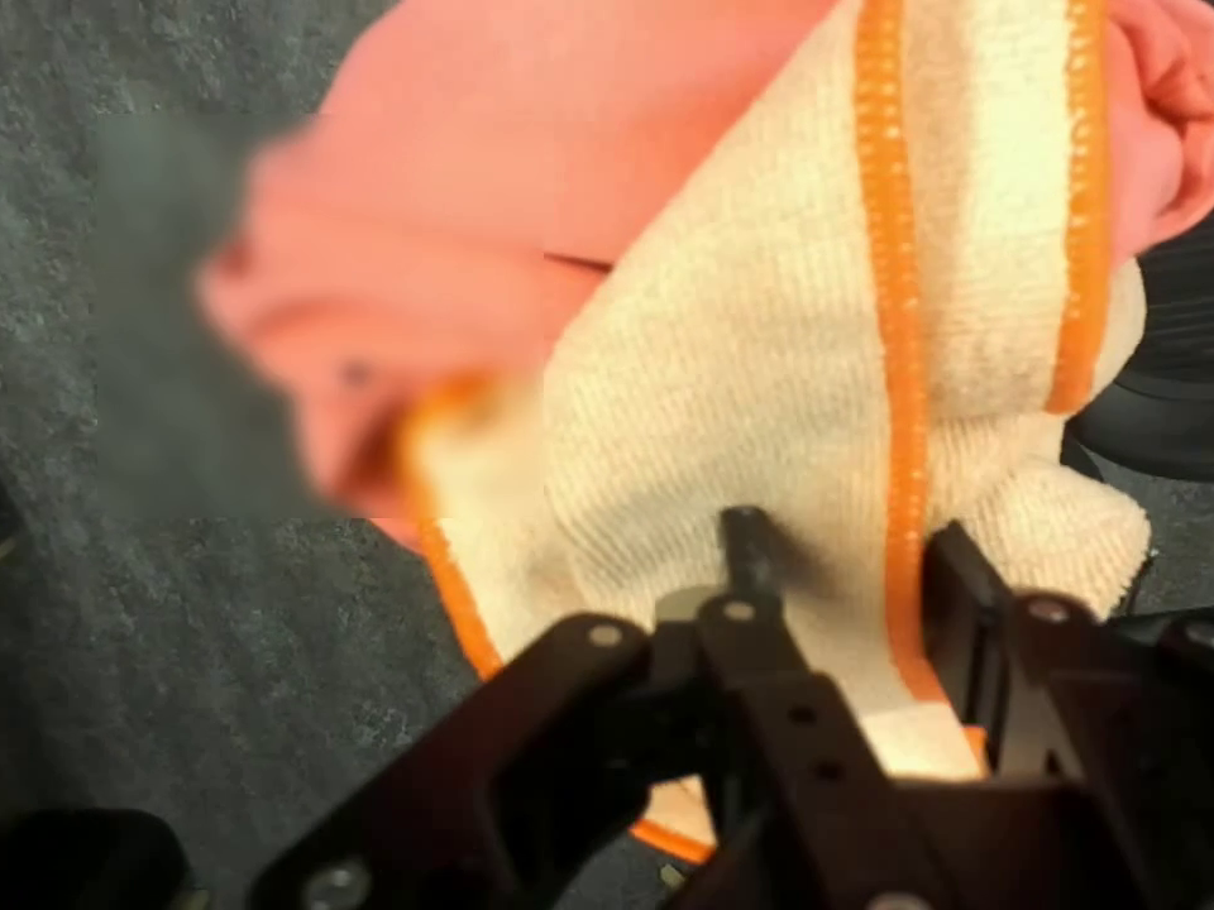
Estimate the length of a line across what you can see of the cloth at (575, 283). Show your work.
Real size ~ 15.1 cm
Edges: (246, 211), (1090, 396)
Size in the image = sqrt((1090 - 246)**2 + (396 - 211)**2) = 864 px
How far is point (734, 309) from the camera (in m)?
0.136
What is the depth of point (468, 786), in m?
0.093
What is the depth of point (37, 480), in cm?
142.6
